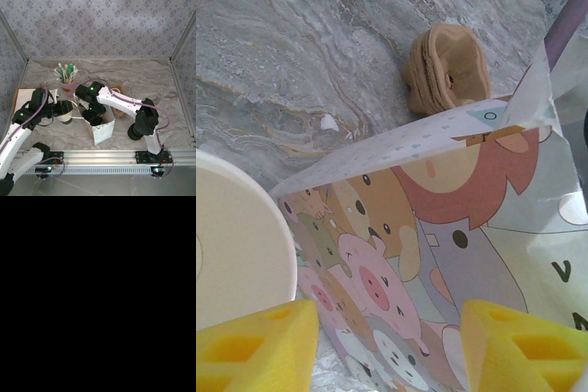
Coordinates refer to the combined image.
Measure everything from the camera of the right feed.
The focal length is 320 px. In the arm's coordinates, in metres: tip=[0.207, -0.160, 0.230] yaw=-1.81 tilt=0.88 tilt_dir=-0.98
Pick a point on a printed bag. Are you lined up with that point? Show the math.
Printed bag: at (446, 245)
Going straight down, the gripper lands at: (219, 272)
Offset right in the picture ≈ 0.037 m
Offset up in the picture ≈ 0.020 m
Picture right, in the arm's axes = (cos(yaw), sin(yaw)) = (cos(-1.81), sin(-1.81)) = (-0.237, -0.972)
Picture up, in the arm's axes = (-sin(yaw), cos(yaw)) = (0.972, -0.237)
Move = offset right × picture right + offset up × picture up = 0.037 × (-0.237, -0.972) + 0.020 × (0.972, -0.237) = (0.011, -0.041) m
Target = tip + move = (0.207, -0.160) + (0.011, -0.041) = (0.218, -0.201) m
Distance to move = √(0.011² + (-0.041)²) = 0.042 m
Lined up (within 0.02 m)? 0.042 ≥ 0.02, so no
